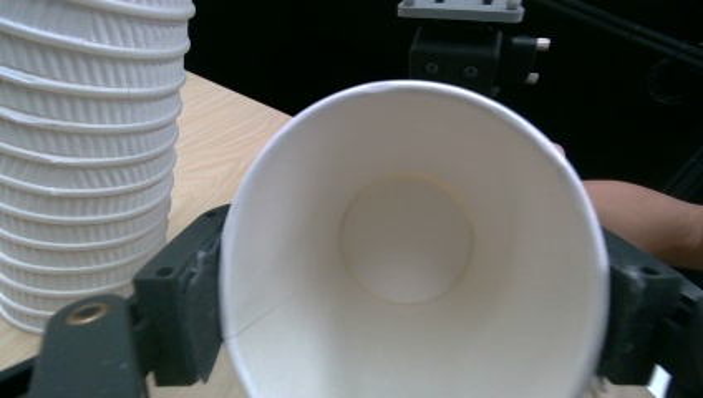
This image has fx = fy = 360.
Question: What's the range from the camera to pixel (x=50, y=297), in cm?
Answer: 17.1 cm.

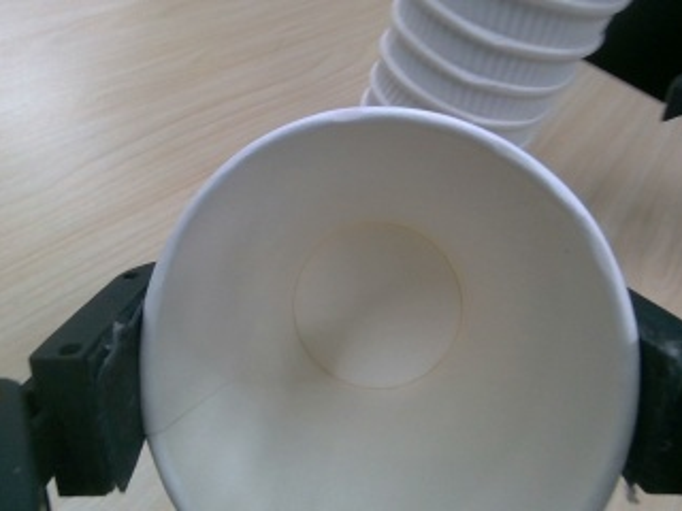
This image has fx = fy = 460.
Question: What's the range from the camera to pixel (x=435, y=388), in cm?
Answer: 10.7 cm.

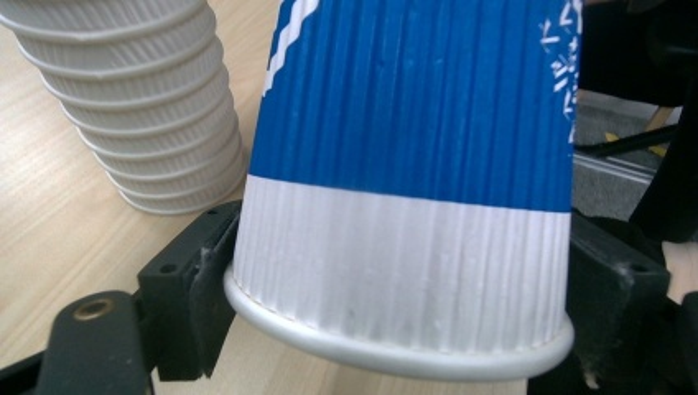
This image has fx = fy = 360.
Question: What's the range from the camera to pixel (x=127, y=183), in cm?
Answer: 18.9 cm.

